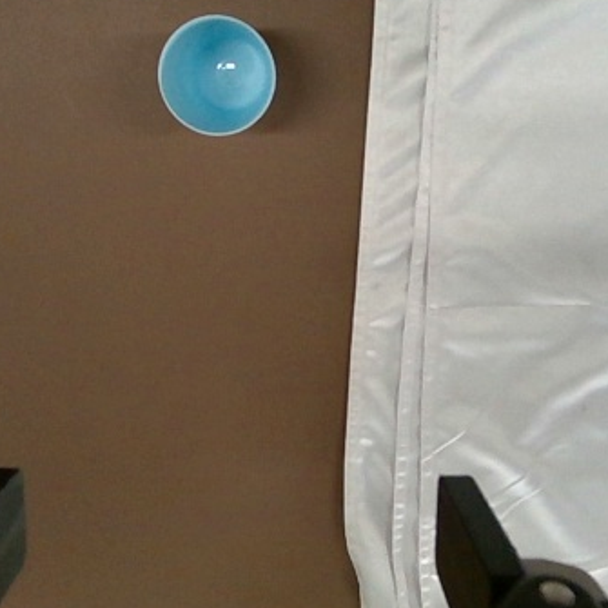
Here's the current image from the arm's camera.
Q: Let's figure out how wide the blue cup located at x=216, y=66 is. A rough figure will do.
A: I'd say 8 centimeters.
